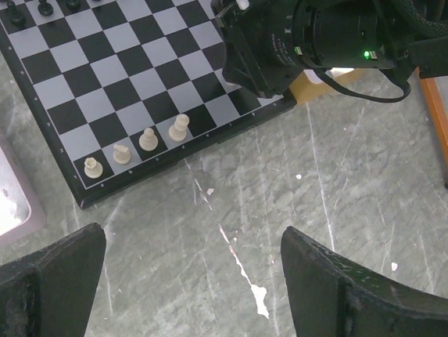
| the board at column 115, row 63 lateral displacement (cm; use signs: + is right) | -9.8 |
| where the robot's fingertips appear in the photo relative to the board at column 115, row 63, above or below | below |
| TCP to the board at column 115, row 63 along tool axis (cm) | 27.0 |
